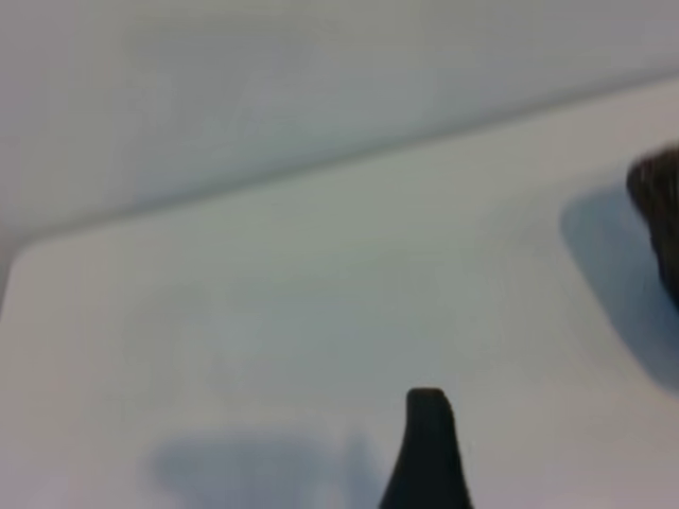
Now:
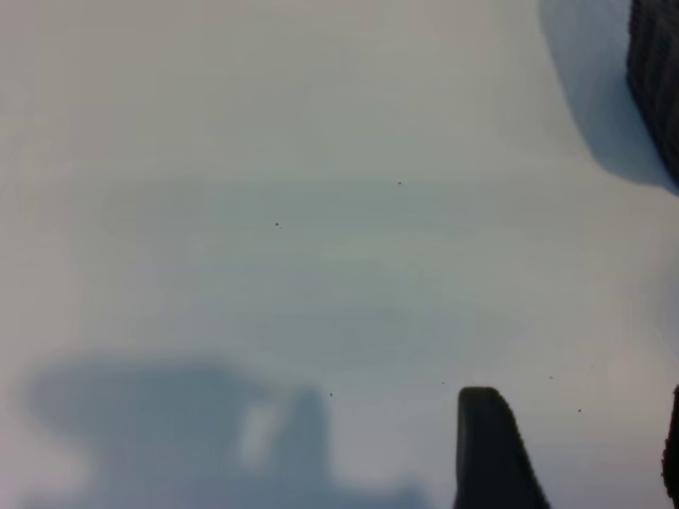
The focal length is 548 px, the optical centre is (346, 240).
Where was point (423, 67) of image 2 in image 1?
[457, 301]
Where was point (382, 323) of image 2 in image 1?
out of view
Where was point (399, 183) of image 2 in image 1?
[464, 442]
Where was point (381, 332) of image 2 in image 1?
out of view
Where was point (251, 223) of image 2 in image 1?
out of view
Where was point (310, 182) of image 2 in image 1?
[379, 460]
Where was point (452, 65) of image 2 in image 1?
[484, 292]
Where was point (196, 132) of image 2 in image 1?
[266, 425]
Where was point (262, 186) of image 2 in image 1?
[335, 474]
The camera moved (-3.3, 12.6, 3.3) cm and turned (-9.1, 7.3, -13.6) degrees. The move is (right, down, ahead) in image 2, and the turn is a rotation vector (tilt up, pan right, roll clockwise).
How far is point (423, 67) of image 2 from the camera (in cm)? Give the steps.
Match in image 1: (457, 301)
Lens distortion: small
With the camera's turn undone = (457, 301) rotated by (9.1, -7.3, 13.6) degrees = (379, 230)
Shift in y = 230 − 67 = 163 px
Pixels from centre = 230 − 240 = -10 px
Depth = (focal length × move down − pixels from centre × move ahead) ÷ shift = (548 × 12.6 − (-10) × 3.3) ÷ 163 = (6904.8 − (-33)) ÷ 163 = 6937.8 ÷ 163 = 42.6 cm
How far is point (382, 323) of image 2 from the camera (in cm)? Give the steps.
Match in image 1: out of view, so can't triangulate
Depth by eye ≈ 32.4 cm
